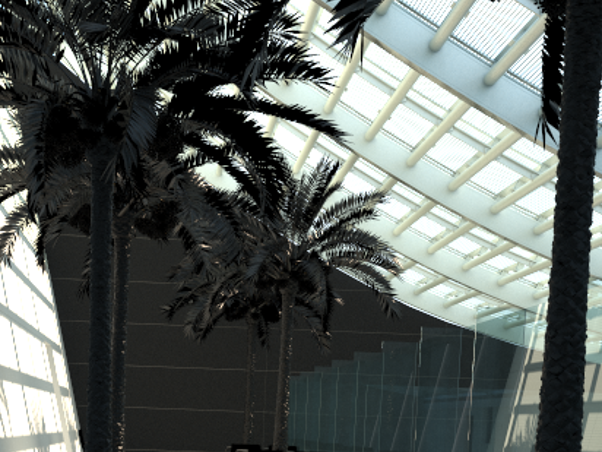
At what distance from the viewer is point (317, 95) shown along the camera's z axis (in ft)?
87.7

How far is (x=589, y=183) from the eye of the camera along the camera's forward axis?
8561 millimetres

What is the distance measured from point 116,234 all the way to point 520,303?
1555 cm

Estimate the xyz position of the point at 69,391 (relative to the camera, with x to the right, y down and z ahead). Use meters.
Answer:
(-6.58, 4.50, 36.32)

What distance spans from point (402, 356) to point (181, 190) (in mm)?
4024

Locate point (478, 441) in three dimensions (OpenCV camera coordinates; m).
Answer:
(1.87, 2.19, 13.44)

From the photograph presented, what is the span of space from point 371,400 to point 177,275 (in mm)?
7480

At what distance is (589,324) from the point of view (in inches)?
426

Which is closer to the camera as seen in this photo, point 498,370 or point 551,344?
point 551,344

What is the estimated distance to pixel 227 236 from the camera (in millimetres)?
19328

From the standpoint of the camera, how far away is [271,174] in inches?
542

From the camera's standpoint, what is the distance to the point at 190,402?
3812cm

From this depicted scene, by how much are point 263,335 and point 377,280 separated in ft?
33.3

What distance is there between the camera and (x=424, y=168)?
87.8 ft

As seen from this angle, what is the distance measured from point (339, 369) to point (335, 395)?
1.65 ft

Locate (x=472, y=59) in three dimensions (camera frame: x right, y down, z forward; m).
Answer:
(2.52, -2.34, 20.76)

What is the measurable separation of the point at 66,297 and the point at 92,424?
25065mm

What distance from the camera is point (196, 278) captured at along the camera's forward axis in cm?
2643

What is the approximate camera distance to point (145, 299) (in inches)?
1513
